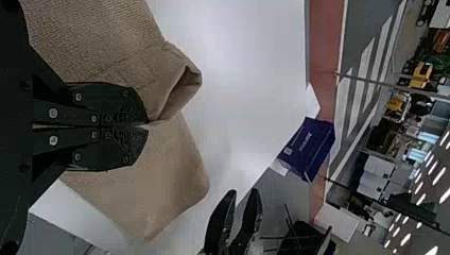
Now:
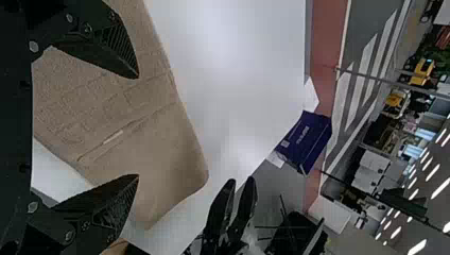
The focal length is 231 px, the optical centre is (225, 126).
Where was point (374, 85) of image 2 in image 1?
[374, 89]
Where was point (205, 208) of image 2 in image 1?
[204, 222]
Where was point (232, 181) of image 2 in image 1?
[233, 192]
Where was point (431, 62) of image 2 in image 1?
[429, 65]
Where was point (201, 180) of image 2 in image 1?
[201, 191]
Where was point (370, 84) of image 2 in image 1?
[371, 88]
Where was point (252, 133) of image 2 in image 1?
[253, 140]
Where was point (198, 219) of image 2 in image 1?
[198, 233]
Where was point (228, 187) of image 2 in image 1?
[228, 198]
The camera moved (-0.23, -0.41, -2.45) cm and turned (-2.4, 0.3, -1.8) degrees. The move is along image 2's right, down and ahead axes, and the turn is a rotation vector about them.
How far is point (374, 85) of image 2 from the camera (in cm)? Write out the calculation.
Match in image 1: (374, 89)
Lens distortion: small
Without the rotation = (374, 89) rotated by (2.4, -0.3, 1.8) degrees = (375, 84)
Disparity in x = 375 − 374 = 1 px, too small to triangulate
Depth by eye ≈ 533.0 cm
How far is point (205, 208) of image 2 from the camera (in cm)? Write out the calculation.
Match in image 1: (204, 222)
Lens distortion: small
Without the rotation = (204, 222) rotated by (2.4, -0.3, 1.8) degrees = (200, 210)
Disparity in x = 200 − 205 = -5 px, too small to triangulate
Depth by eye ≈ 56.3 cm
